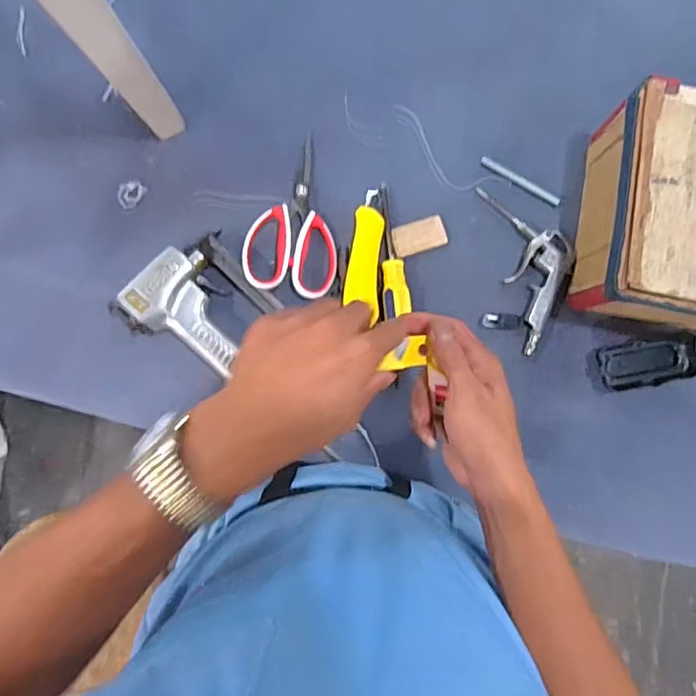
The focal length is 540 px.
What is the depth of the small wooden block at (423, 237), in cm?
61.1
